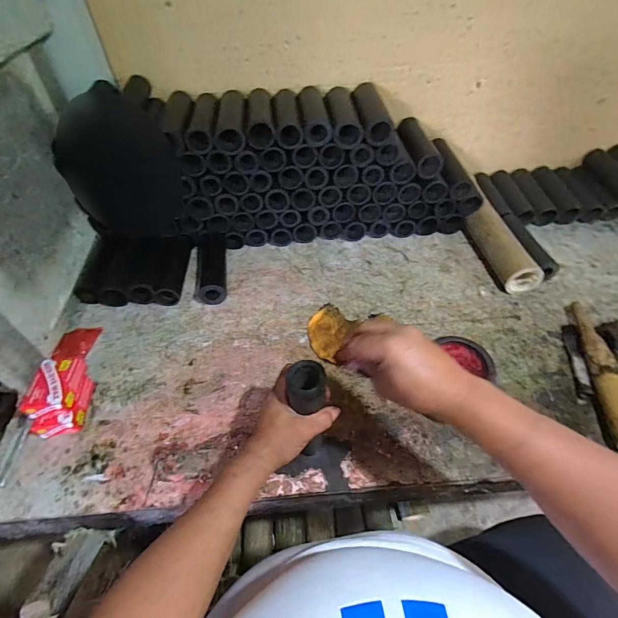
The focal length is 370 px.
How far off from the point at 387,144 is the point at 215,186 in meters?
0.367

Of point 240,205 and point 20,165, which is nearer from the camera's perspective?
point 20,165

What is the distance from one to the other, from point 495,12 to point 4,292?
3.429 ft

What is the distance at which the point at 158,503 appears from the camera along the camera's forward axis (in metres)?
0.525

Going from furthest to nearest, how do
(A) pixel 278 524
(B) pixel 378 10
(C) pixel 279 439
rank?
(A) pixel 278 524, (B) pixel 378 10, (C) pixel 279 439

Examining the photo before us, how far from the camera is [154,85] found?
80.9cm

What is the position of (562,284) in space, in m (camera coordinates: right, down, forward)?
(0.538, -0.051, 0.793)

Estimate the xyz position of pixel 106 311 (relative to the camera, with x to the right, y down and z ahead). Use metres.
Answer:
(-0.423, 0.006, 0.782)

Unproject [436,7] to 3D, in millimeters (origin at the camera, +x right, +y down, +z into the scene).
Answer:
(255, -603, 748)

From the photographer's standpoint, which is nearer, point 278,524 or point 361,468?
point 361,468

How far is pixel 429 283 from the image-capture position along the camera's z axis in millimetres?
806

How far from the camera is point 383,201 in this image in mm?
850

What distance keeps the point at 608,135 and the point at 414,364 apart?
1.026 metres

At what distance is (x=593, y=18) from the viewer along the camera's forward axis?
0.766m

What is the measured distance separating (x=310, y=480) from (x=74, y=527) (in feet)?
1.263

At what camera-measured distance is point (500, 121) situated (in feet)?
3.020

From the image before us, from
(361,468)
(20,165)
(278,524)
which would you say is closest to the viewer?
(361,468)

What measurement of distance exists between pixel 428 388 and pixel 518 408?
7.9 centimetres

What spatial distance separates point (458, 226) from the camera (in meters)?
0.907

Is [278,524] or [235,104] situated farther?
[278,524]

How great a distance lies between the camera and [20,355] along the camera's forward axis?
2.019 feet

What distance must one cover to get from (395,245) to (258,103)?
1.420ft

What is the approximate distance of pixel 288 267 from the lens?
33.63 inches
